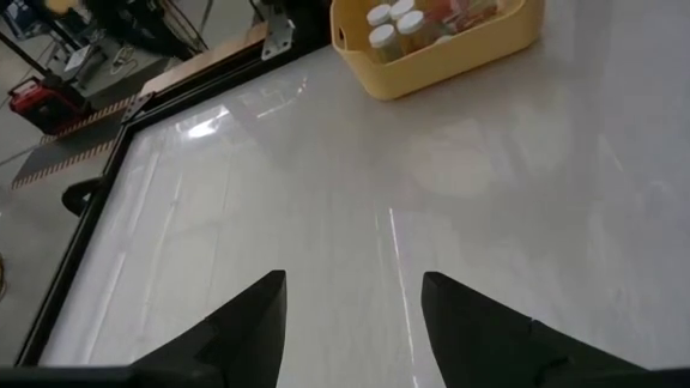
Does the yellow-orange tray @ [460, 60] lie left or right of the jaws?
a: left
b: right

b

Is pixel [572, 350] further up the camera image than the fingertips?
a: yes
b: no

b

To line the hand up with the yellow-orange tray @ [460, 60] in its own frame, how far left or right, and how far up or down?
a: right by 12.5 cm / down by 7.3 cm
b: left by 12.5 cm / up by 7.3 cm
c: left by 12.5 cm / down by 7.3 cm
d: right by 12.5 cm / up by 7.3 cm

d

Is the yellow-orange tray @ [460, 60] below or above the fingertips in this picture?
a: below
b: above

b

